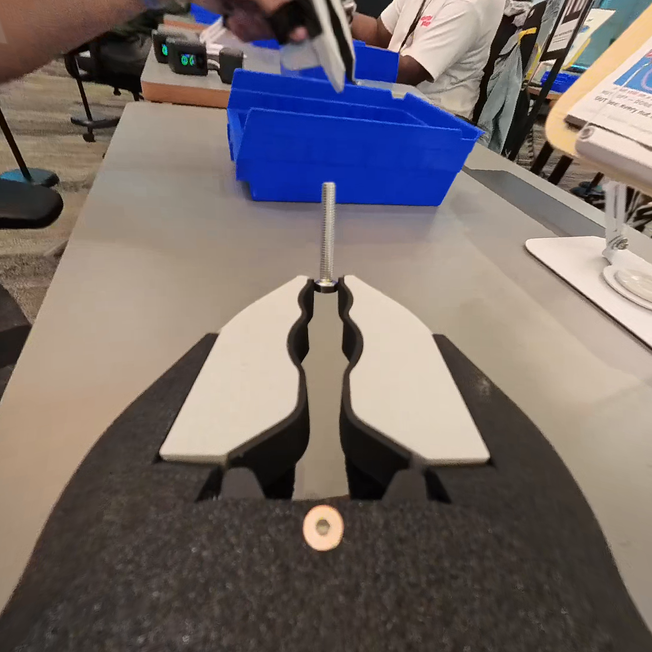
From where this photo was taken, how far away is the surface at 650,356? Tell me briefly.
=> The surface at 650,356 sits 0.290 m from the camera.
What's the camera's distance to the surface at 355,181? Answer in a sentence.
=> From where the picture was taken, the surface at 355,181 is about 0.384 m away.
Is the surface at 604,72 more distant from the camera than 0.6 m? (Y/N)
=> N.
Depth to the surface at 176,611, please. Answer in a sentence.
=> As far as I can tell, the surface at 176,611 is 0.044 m from the camera.
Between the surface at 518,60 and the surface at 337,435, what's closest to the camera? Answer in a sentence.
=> In the depth comparison of the surface at 518,60 and the surface at 337,435, the closer one is the surface at 337,435.
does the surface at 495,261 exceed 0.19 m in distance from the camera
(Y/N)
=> Y.
